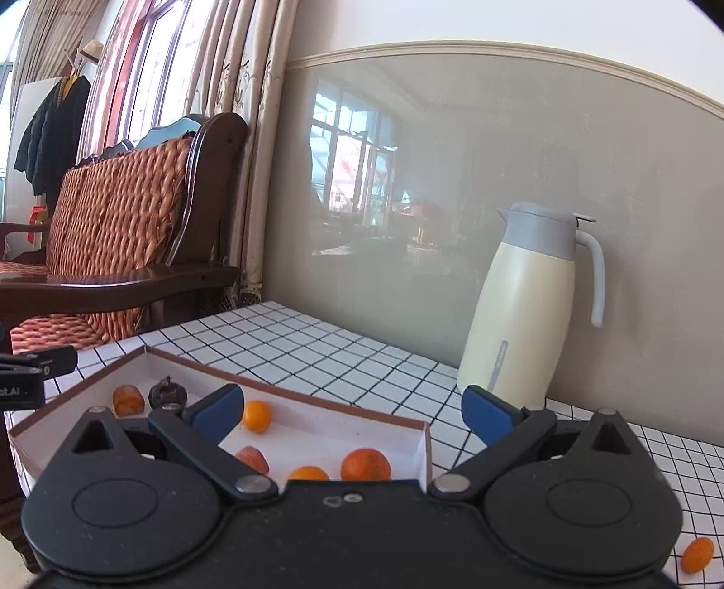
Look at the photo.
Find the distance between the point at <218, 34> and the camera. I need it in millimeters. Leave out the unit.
626

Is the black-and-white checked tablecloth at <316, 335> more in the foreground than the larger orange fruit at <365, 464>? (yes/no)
no

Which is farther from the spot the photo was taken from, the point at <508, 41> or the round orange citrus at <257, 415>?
point at <508, 41>

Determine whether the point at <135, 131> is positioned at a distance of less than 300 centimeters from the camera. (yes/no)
yes

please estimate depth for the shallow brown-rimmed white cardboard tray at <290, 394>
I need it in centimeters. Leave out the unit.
32.7

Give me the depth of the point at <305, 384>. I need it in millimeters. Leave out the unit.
431

